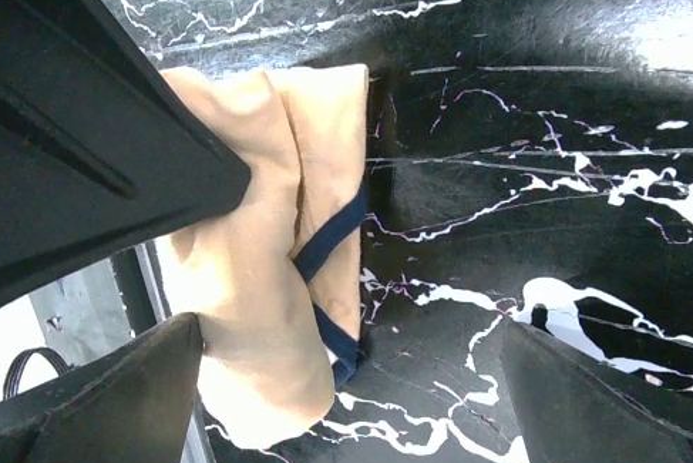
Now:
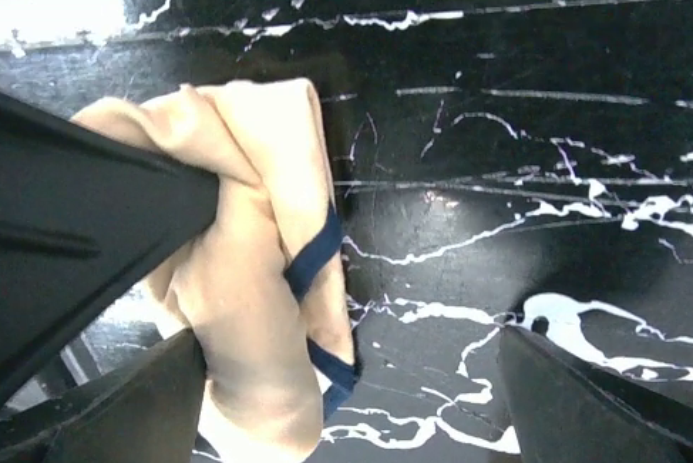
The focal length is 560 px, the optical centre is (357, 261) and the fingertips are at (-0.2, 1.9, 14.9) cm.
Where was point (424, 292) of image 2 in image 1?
[435, 273]
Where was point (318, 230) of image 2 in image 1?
[345, 203]
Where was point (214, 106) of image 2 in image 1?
[274, 85]
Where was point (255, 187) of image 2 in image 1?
[291, 162]
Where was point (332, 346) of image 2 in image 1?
[342, 319]
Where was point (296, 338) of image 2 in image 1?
[302, 307]
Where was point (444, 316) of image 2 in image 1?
[453, 300]
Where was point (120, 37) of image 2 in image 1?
[221, 39]
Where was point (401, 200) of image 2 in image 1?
[415, 175]
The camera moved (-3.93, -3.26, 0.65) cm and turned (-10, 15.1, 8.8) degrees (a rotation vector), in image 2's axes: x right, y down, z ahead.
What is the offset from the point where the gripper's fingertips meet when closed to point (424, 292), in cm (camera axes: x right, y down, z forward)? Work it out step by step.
In image 1: (435, 273)
Lens distortion: small
Corrected for the turn = (435, 273) rotated by (10, -15.1, -8.8) degrees = (280, 174)
Parallax in x = 280 - 424 = -144 px
Pixels from centre = 280 - 357 = -77 px
Depth = (focal length * move right - pixels from centre * move ahead) / parallax = (560 * (-3.93) - (-77) * 0.65) / (-144) = (-2200.8 - (-50.05)) / (-144) = -2150.75 / (-144) = 14.9 cm
Right of the camera = (x - centre x) * depth / focal length = (424 - 357) * 14.9 / 560 = 1.8 cm
Down from the camera = (y - centre y) * depth / focal length = (292 - 261) * 14.9 / 560 = 0.8 cm
From the fingertips = (right, down, depth) - fingertips = (1.8, 0.8, 14.9) - (-0.2, 1.9, 14.9) = (2.0, -1.1, 0.0) cm
Between the fingers? maybe
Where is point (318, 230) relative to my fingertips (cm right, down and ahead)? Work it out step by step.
In image 1: (345, 203)
Lens distortion: small
Corrected for the turn = (345, 203) rotated by (10, -15.1, -8.8) degrees = (172, 111)
Parallax in x = 172 - 318 = -146 px
Pixels from centre = 172 - 357 = -185 px
Depth = (focal length * move right - pixels from centre * move ahead) / parallax = (560 * (-3.93) - (-185) * 0.65) / (-146) = (-2200.8 - (-120.25)) / (-146) = -2080.55 / (-146) = 14.3 cm
Right of the camera = (x - centre x) * depth / focal length = (318 - 357) * 14.3 / 560 = -1.0 cm
Down from the camera = (y - centre y) * depth / focal length = (230 - 261) * 14.3 / 560 = -0.8 cm
From the fingertips = (right, down, depth) - fingertips = (-1.0, -0.8, 14.3) - (-0.2, 1.9, 14.9) = (-0.8, -2.7, -0.6) cm
Between the fingers? no
